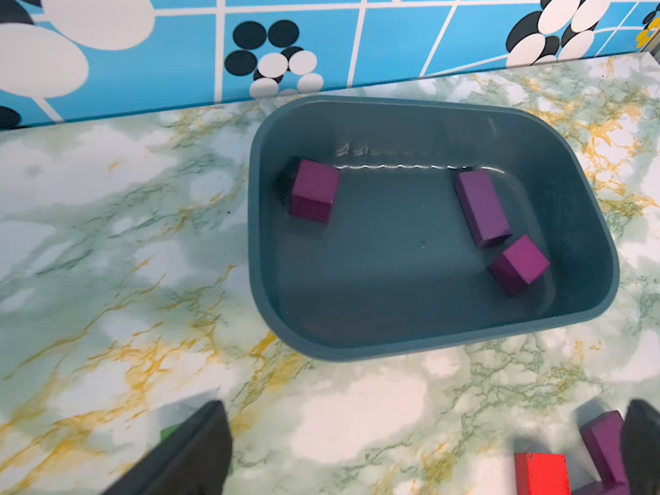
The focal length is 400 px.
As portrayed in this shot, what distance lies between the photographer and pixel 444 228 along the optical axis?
0.32 metres

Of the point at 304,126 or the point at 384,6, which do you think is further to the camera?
the point at 384,6

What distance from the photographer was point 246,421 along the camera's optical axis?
0.26 m

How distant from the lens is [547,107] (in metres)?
0.40

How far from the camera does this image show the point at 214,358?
0.877ft

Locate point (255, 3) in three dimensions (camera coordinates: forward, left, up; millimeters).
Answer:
(291, 53, 167)

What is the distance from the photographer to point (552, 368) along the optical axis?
11.22 inches

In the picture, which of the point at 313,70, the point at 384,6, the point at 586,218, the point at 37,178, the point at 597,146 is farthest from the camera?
the point at 597,146

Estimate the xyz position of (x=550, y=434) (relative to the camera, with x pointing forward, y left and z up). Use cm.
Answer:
(26.7, -15.3, -12.2)

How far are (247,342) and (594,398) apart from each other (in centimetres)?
24.9

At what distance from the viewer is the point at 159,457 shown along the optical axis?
8.8cm

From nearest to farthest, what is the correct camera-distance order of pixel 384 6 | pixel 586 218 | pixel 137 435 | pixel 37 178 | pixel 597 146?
pixel 137 435
pixel 586 218
pixel 37 178
pixel 384 6
pixel 597 146

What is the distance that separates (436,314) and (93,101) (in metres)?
0.29

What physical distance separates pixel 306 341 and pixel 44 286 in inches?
6.38

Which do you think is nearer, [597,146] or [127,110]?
[127,110]

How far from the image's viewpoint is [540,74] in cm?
42.2

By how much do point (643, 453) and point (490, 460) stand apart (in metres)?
0.20

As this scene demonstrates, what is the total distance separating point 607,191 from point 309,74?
1.042 ft

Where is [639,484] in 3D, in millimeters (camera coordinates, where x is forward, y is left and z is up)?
(84, -69, -50)

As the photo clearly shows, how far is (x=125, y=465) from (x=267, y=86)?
0.27 meters

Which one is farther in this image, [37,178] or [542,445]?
[37,178]

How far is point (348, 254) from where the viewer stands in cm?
30.0

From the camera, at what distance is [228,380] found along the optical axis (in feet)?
0.86
